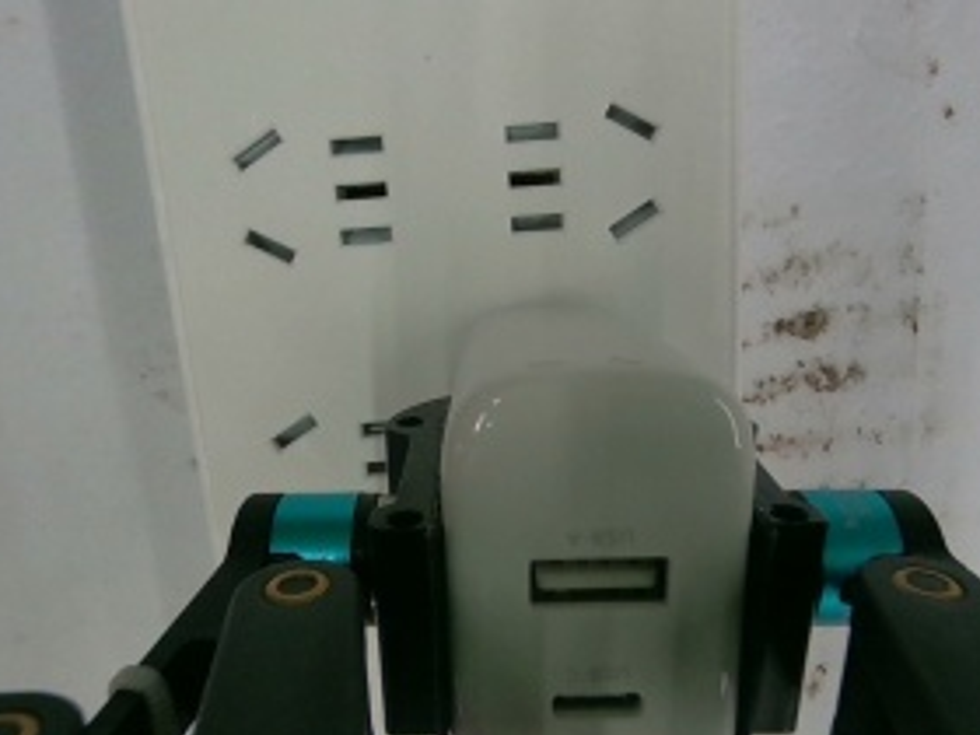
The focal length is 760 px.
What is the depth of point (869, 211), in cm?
13.9
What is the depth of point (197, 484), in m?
0.150
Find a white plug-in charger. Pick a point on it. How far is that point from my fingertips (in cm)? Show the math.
Where the fingertips would meet: at (545, 463), depth ≈ 11.2 cm
White plug-in charger: at (596, 470), depth ≈ 7.4 cm
Ahead = object depth − fingertip depth = 7.4 − 11.2 = -3.8 cm
Right of the fingertips ≈ 0.2 cm
Down from the fingertips ≈ -0.2 cm
Total distance = √(ahead² + right² + down²) = √((-3.8)² + 0.2² + (-0.2)²) = 3.8 cm
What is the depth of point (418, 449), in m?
0.100
